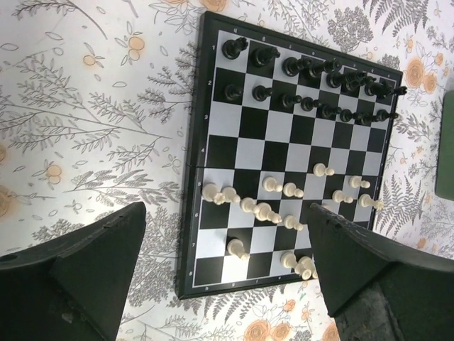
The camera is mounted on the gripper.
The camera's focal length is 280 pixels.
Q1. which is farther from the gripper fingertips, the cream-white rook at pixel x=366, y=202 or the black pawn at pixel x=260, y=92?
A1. the cream-white rook

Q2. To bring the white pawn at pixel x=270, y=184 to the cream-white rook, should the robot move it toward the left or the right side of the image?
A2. right

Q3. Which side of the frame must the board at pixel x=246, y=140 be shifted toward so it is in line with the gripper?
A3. left

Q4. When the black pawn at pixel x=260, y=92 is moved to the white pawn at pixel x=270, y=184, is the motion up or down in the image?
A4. down

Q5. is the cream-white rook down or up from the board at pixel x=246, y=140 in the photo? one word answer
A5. down

